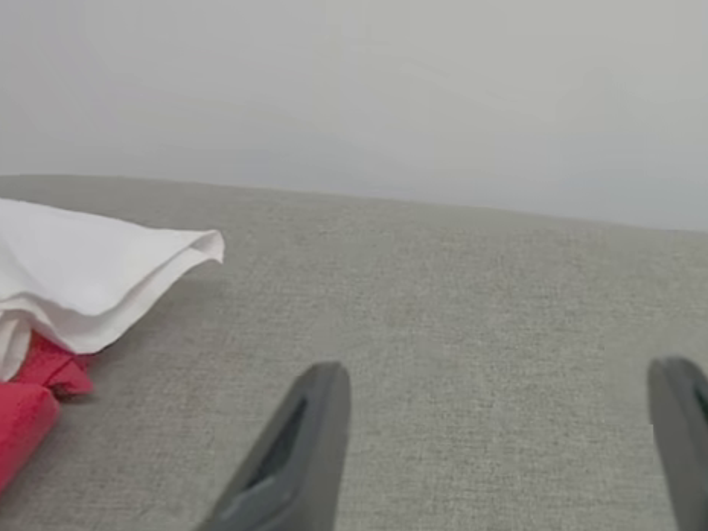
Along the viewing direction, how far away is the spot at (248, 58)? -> Close to 22.3 in.
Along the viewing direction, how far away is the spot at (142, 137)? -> Close to 24.1 in.
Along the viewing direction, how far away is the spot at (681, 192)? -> Close to 22.4 in.
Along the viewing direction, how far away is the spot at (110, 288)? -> Close to 11.6 in.
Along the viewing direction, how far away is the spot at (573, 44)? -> Close to 20.6 in.
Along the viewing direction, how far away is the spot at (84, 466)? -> Close to 10.8 in.
